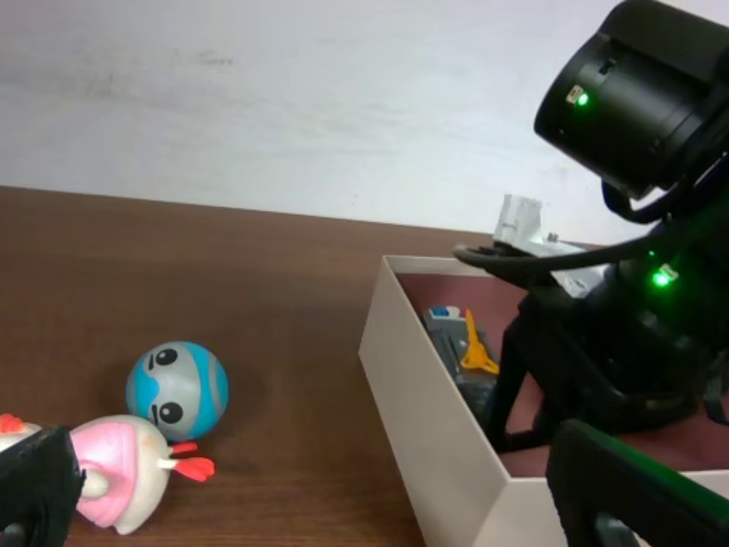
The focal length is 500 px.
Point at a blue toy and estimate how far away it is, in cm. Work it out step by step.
Location: (176, 392)
Opposite edges: (139, 360), (219, 417)
Apparent size = sqrt((219 - 139)^2 + (417 - 360)^2) = 98 px
True size ≈ 5.5 cm
Distance from the camera = focal length * true size / apparent size = 500 * 5.5 / 98 = 28.1 cm
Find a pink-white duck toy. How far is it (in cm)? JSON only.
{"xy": [123, 450], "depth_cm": 23.4}
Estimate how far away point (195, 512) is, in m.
0.26
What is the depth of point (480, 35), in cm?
54.9
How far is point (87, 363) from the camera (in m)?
0.35
